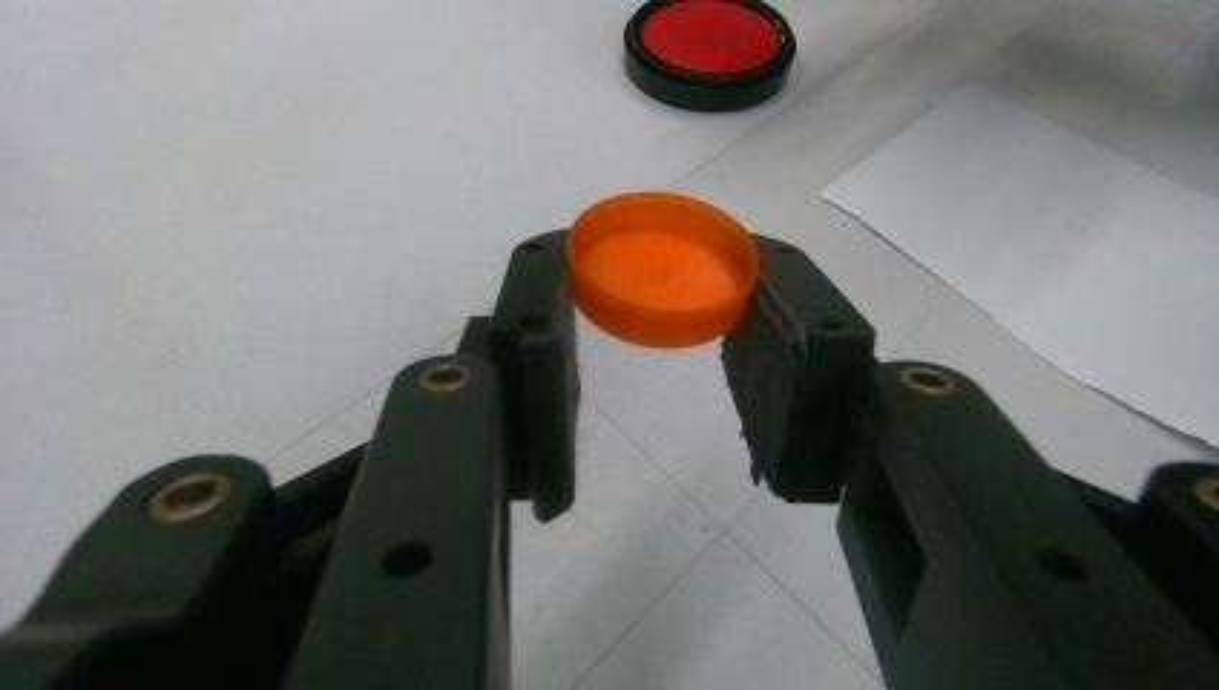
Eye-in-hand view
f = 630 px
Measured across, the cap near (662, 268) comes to 3 cm.
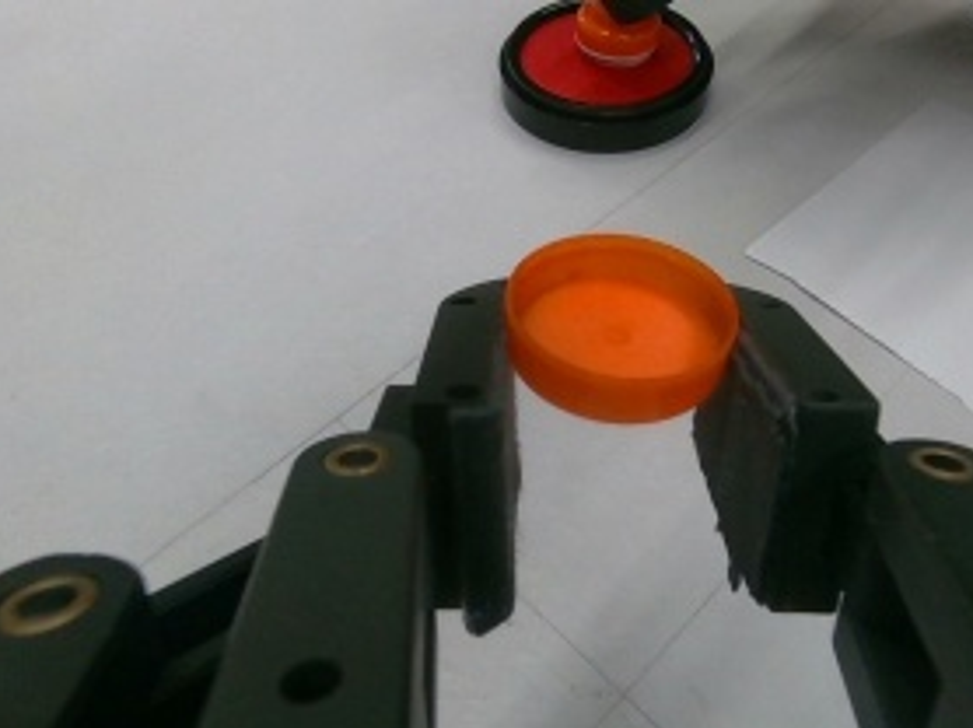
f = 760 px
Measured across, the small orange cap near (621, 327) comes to 3 cm.
